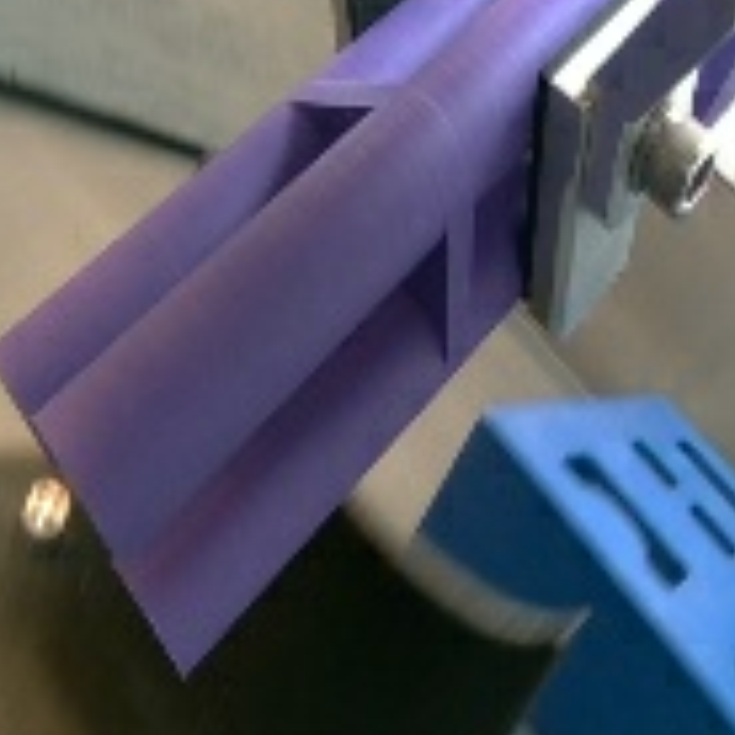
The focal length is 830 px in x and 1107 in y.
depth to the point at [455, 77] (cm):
10.3
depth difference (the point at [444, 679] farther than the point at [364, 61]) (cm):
3.8
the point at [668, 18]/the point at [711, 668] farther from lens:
point at [711, 668]
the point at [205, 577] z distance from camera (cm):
10.9
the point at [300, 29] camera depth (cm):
50.6
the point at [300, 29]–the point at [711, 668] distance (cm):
37.3
